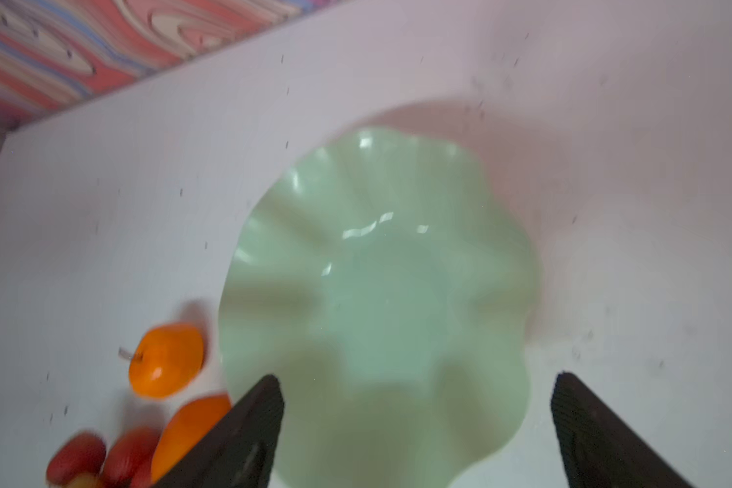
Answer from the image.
Turning the camera which way, right or left, would fail to move the smaller orange located at (200, 415) toward the centre of the frame?
right
Suppose the photo fades out column by column, beginning on the left. Is the smaller orange located at (200, 415) gone before the middle of the picture?
yes
